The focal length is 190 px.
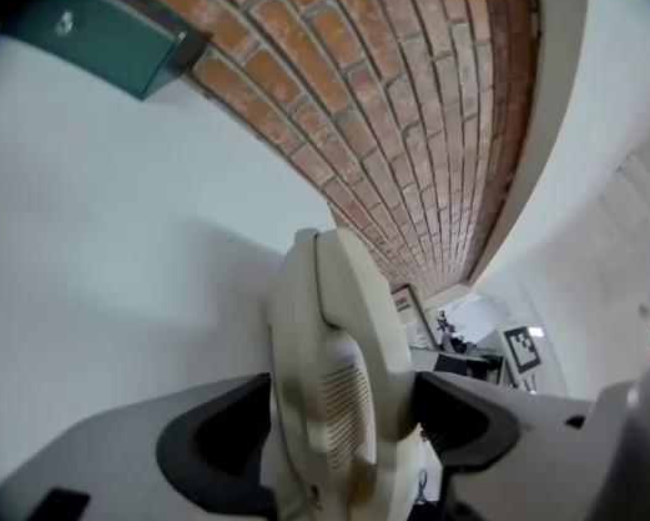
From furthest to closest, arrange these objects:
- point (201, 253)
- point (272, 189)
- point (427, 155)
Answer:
1. point (427, 155)
2. point (272, 189)
3. point (201, 253)

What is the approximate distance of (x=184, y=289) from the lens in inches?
4.83

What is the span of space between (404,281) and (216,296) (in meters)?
1.41

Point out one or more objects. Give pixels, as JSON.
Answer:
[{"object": "cream handset", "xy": [341, 387]}]

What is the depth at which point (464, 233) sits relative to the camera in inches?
36.79

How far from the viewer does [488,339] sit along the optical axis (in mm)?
160

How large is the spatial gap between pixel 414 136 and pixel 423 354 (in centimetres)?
48.2

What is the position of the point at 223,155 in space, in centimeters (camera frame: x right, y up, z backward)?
(-13.6, 14.2, -22.8)

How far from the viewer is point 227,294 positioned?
15.1cm

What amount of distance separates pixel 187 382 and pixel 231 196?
0.628ft

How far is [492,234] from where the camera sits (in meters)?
0.96

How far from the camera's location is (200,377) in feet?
0.32

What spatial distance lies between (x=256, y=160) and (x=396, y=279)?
1.17 meters

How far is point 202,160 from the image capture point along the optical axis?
0.19 meters

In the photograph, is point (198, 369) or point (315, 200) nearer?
point (198, 369)

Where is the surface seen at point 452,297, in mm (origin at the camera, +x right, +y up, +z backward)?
(1927, -538, -2441)

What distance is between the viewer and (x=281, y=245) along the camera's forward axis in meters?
0.25

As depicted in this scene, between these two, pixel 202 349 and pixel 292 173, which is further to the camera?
pixel 292 173
